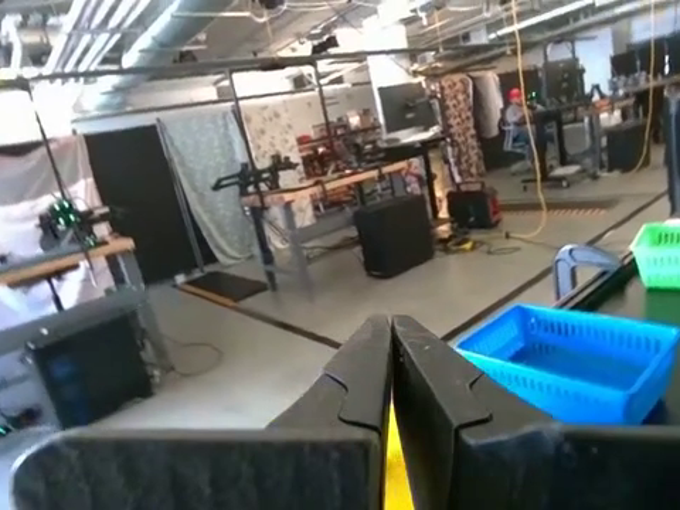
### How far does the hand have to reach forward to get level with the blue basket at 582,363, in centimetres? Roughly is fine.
About 28 cm

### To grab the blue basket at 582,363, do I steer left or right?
Right

